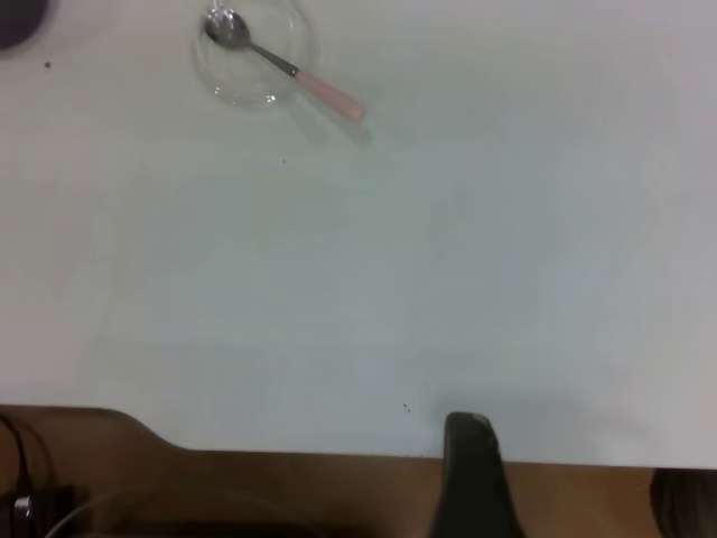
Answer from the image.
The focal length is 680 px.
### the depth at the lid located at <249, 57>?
Looks like 480 mm.

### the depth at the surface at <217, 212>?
Looks like 466 mm.

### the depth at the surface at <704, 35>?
Looks like 465 mm.

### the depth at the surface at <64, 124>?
Looks like 478 mm.

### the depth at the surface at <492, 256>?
Looks like 453 mm.

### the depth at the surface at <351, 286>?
Looks like 455 mm.

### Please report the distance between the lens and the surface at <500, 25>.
About 473 mm from the camera.

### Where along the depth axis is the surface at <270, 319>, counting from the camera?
Roughly 454 mm from the viewpoint.

